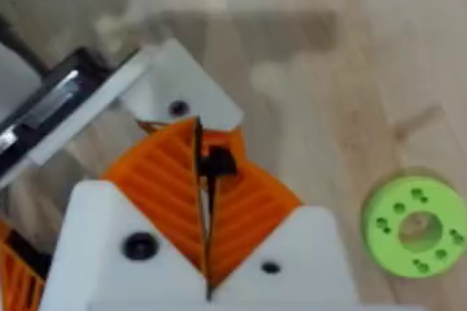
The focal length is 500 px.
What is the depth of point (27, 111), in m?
0.218
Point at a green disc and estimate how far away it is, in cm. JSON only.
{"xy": [416, 211], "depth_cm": 41.4}
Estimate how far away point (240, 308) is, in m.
0.110
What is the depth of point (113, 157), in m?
0.424
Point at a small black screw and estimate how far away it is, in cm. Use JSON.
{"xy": [179, 107], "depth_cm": 24.0}
